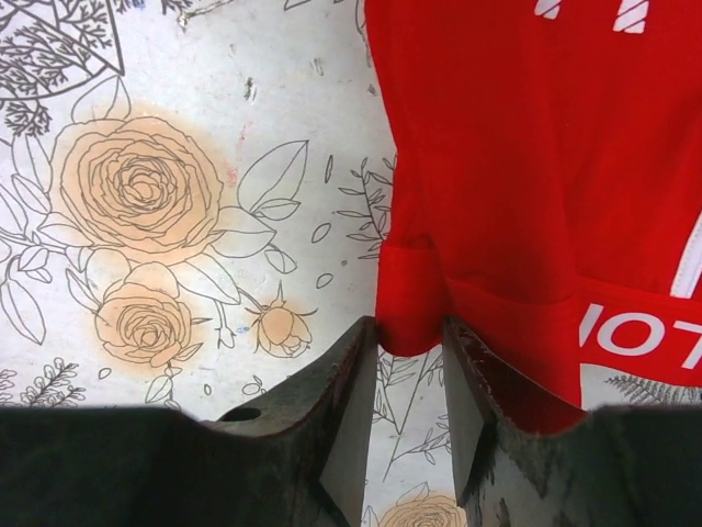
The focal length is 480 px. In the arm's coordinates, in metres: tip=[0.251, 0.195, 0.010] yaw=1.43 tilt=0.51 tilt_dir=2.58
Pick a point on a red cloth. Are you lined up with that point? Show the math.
Red cloth: at (573, 121)
Going straight down, the gripper lands at: (408, 327)
Offset right in the image ≈ 0.047 m
Offset up in the image ≈ 0.061 m
Image right, in the arm's axes = (cos(yaw), sin(yaw)) = (cos(1.43), sin(1.43)) = (0.140, 0.990)
Image up, in the arm's axes = (-sin(yaw), cos(yaw)) = (-0.990, 0.140)
Move = offset right × image right + offset up × image up = 0.047 × (0.140, 0.990) + 0.061 × (-0.990, 0.140) = (-0.054, 0.055) m
New position = tip + move = (0.251, 0.195) + (-0.054, 0.055) = (0.197, 0.250) m
Distance to move = √((-0.054)² + 0.055²) = 0.077 m
Lined up (within 0.02 m)? 0.077 ≥ 0.02, so no
